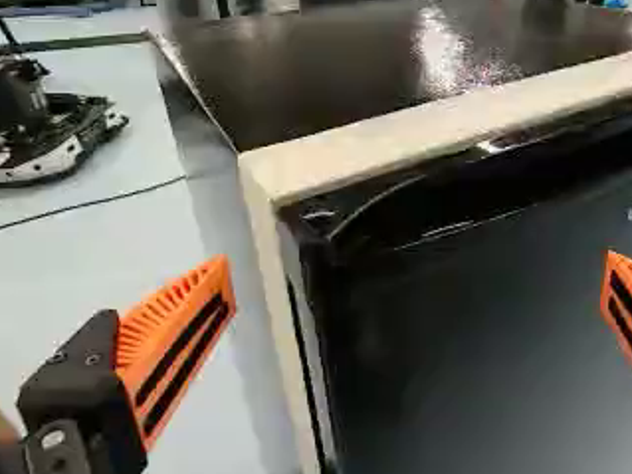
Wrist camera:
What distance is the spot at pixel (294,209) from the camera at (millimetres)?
190 millimetres
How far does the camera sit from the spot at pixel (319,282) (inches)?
7.2 inches
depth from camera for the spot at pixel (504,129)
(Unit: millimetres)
221 millimetres
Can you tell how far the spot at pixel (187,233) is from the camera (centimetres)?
164.7 centimetres
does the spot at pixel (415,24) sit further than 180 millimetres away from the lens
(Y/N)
Y
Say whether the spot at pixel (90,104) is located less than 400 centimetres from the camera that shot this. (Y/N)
Y
